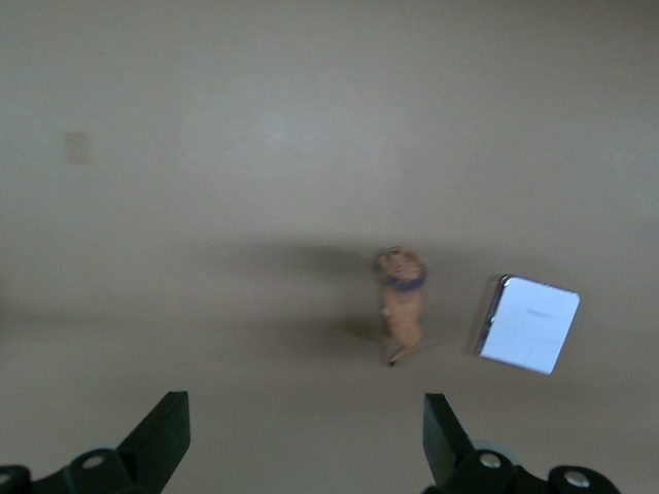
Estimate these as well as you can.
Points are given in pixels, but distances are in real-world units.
**Question:** From the spot at pixel column 166, row 142, how far is the spot at pixel column 300, row 360? Roughly is fine.
**Answer:** ~25 centimetres

**Question:** Roughly how far is the spot at pixel column 176, row 397 from the spot at pixel column 357, row 167 in the actual scene? Roughly is fine.
**Answer:** roughly 28 centimetres

**Question:** How far from the camera would you say the spot at pixel column 166, row 142 is? Roughly is fine.
**Answer:** The depth is 37 centimetres.

